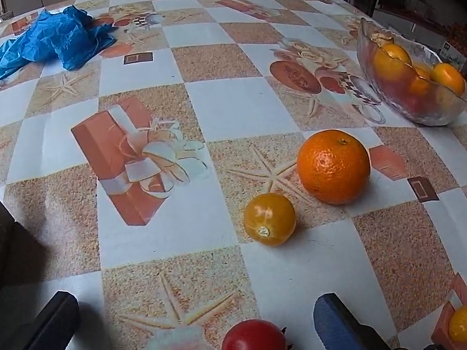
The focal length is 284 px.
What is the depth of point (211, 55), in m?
0.219
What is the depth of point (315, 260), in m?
0.122
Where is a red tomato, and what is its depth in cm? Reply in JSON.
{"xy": [254, 348], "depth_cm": 8.7}
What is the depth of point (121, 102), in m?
0.182
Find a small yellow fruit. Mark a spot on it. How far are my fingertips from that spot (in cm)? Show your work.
Where the fingertips would meet: pixel (195, 287), depth ~ 13.1 cm
Small yellow fruit: pixel (269, 219), depth ~ 11.4 cm
Forward = object depth - fingertip depth = 11.4 - 13.1 = -1.7 cm
Right of the fingertips ~ 3.1 cm
Down from the fingertips ~ -3.2 cm
Straight-line distance = sqrt(forward**2 + right**2 + down**2) = sqrt((-1.7)**2 + 3.1**2 + (-3.2)**2) = 4.8 cm
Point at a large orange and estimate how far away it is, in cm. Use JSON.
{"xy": [334, 167], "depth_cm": 11.9}
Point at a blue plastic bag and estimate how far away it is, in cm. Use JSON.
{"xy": [45, 39], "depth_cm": 19.8}
